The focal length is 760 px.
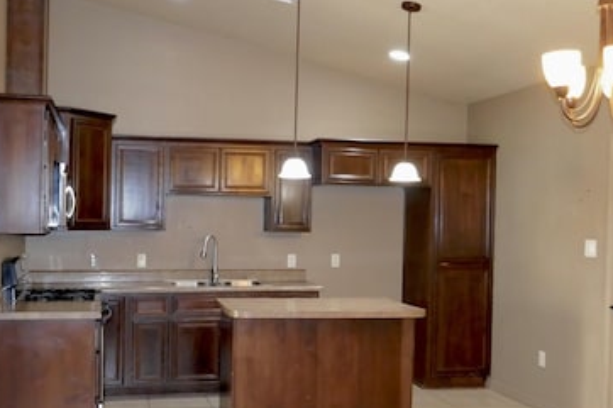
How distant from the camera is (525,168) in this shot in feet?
21.6

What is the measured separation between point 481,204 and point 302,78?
202cm

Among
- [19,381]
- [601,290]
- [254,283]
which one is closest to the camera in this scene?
[19,381]

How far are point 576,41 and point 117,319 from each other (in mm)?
4035

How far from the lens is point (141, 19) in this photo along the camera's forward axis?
6880mm

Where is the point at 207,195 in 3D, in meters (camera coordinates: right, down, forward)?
(-0.90, -0.07, 6.88)

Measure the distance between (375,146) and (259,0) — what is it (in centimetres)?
175

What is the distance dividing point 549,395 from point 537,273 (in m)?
0.98

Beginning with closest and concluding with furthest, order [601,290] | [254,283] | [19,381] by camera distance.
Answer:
[19,381]
[601,290]
[254,283]

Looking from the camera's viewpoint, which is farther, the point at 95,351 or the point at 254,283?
the point at 254,283

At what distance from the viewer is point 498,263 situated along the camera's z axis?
22.7ft

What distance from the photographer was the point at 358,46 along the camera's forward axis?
6418 mm

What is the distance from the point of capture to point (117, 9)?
681 cm

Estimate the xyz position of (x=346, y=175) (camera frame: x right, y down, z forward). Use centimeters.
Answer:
(35, -25, 682)

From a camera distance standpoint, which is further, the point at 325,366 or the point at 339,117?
the point at 339,117

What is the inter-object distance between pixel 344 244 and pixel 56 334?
3422mm

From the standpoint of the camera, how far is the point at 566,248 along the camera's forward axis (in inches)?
234

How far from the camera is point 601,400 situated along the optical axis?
5.45 m

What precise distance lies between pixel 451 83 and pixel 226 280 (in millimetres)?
2679

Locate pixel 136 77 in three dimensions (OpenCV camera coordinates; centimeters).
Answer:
(-152, -113, 684)

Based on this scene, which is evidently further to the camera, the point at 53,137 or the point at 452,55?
the point at 452,55

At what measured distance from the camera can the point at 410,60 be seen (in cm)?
649

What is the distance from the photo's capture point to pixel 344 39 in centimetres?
631
